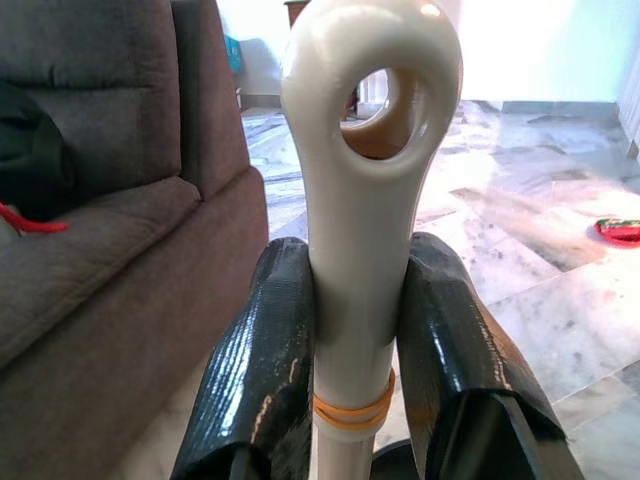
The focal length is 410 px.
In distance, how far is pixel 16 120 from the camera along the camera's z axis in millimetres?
756

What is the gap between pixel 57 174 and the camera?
693mm

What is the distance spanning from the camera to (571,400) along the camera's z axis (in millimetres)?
891

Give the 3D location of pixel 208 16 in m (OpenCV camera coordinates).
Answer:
(-0.228, -0.451, 0.823)

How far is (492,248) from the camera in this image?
136.1cm

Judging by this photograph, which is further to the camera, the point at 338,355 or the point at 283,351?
the point at 338,355

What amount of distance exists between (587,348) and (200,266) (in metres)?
0.940

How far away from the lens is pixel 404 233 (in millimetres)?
77

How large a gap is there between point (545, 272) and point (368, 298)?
1341 millimetres

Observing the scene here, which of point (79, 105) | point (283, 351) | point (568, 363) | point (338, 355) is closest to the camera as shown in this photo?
point (283, 351)

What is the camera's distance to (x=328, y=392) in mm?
101

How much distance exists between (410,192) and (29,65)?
0.975 m

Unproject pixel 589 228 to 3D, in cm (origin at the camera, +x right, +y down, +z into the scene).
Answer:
(91.8, -3.8, 139.0)

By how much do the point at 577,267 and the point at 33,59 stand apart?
4.818 feet

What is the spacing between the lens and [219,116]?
86.8 centimetres

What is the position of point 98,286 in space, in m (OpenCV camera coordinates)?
(-0.347, 0.073, 0.635)

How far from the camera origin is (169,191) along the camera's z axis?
2.646ft

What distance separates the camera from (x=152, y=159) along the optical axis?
0.800 meters

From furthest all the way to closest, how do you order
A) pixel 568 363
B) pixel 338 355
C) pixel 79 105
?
1. pixel 568 363
2. pixel 79 105
3. pixel 338 355

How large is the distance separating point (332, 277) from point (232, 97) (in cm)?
90.0

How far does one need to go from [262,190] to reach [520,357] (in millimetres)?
973

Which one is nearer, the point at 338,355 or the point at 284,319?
the point at 284,319
